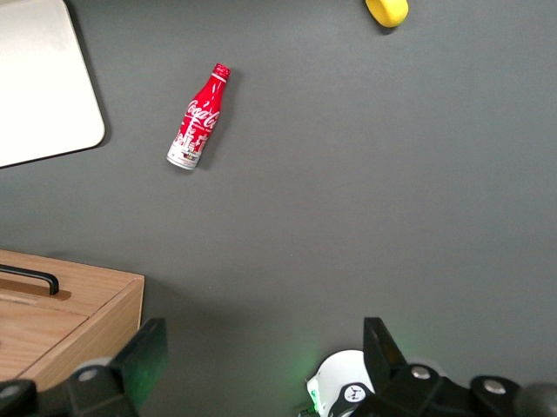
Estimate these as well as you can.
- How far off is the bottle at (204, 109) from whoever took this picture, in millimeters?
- 576 millimeters.
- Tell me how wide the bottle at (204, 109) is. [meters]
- 0.051 meters.
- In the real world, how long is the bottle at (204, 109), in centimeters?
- 19.0 centimeters.
